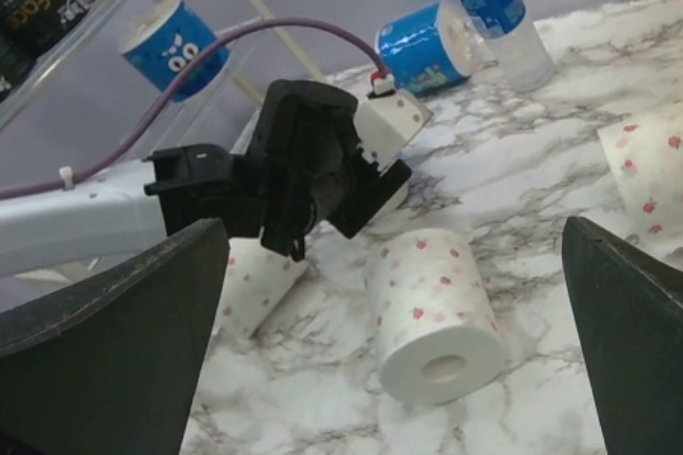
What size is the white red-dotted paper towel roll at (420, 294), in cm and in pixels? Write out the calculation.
True size ≈ 15.1 cm
Endpoints: (403, 236), (452, 400)
Size in pixels = √((452 − 403)² + (400 − 236)²) = 171 px
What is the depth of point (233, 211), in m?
0.467
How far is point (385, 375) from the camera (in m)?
0.489
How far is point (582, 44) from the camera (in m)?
0.778
